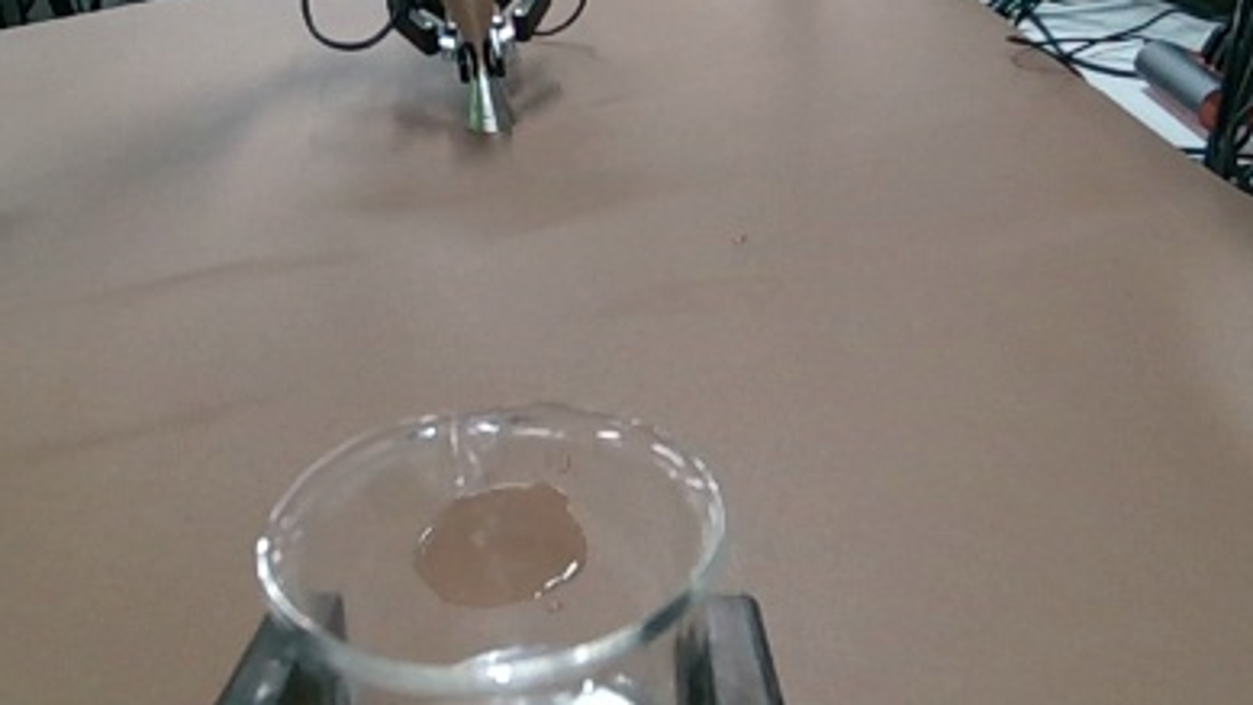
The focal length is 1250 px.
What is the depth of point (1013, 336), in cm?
62.0
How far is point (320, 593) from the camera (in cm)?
14.5
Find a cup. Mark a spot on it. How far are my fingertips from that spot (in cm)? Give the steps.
Where the fingertips would meet: at (518, 652), depth ~ 16.4 cm
Cup: at (487, 577), depth ~ 15.6 cm
Forward = object depth - fingertip depth = 15.6 - 16.4 = -0.8 cm
Right of the fingertips ~ -0.3 cm
Down from the fingertips ~ -1.2 cm
Total distance = sqrt(forward**2 + right**2 + down**2) = sqrt((-0.8)**2 + (-0.3)**2 + (-1.2)**2) = 1.5 cm
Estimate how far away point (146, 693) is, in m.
0.497
